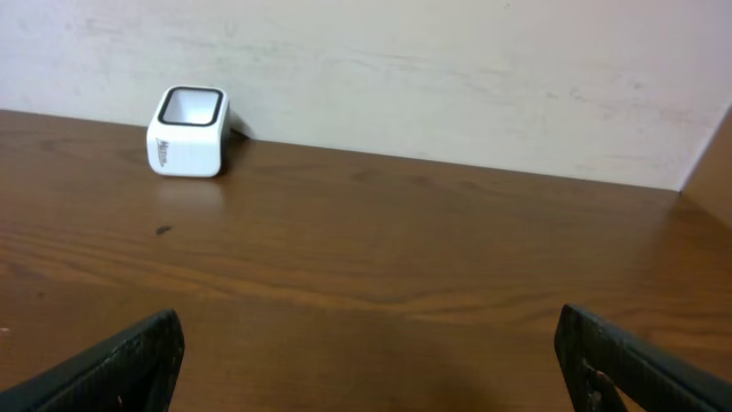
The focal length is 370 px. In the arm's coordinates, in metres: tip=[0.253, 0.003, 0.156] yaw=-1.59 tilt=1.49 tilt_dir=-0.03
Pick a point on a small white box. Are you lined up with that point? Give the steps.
Small white box: pixel (189, 131)
Going straight down, the gripper lands: below the image
Gap right in the image ≈ -0.209 m
Gap up in the image ≈ 0.375 m
Image right, in the arm's axes = (cos(yaw), sin(yaw)) = (cos(-1.59), sin(-1.59)) = (-0.019, -1.000)
Image up, in the arm's axes = (-sin(yaw), cos(yaw)) = (1.000, -0.019)
Move = gap right * image right + gap up * image up = -0.209 * (-0.019, -1.000) + 0.375 * (1.000, -0.019) = (0.379, 0.202) m
Goal = tip + move = (0.253, 0.003) + (0.379, 0.202) = (0.632, 0.205) m
Distance to move = sqrt(0.379^2 + 0.202^2) = 0.429 m
Lined up (within 0.02 m)? 0.429 >= 0.02, so no
